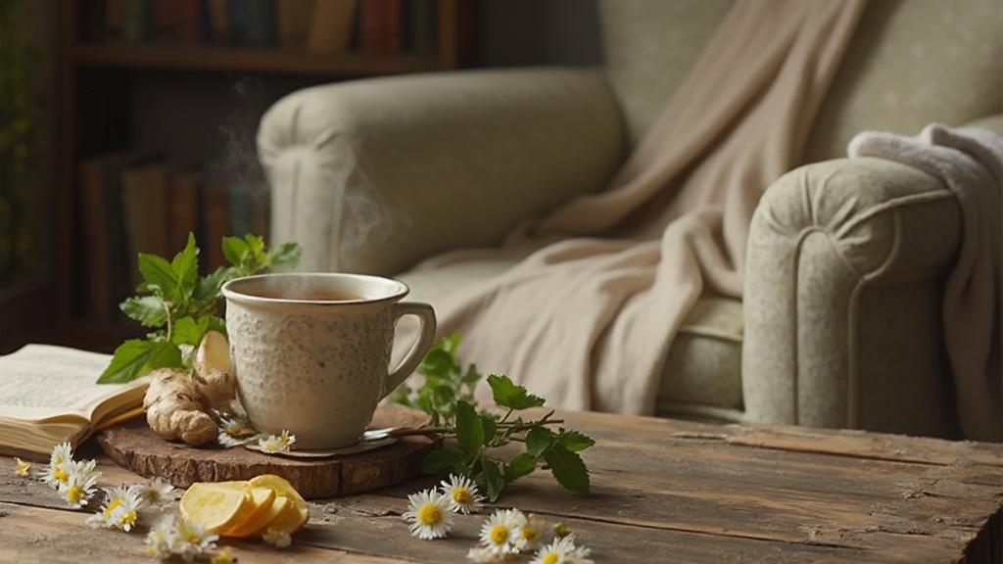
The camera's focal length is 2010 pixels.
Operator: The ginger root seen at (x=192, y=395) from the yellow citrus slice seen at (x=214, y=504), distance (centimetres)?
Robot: 13.3 centimetres
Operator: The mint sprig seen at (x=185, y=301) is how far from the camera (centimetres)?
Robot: 120.8 centimetres
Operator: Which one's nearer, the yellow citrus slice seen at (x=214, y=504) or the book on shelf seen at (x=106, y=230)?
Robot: the yellow citrus slice
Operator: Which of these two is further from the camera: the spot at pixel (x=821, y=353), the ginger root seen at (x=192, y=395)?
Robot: the spot at pixel (x=821, y=353)
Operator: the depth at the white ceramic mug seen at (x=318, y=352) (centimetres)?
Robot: 110.1 centimetres
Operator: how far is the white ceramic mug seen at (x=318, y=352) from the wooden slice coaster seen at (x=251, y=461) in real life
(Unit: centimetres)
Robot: 7.0 centimetres
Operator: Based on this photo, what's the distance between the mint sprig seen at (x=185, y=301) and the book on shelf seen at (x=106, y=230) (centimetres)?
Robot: 153.7 centimetres
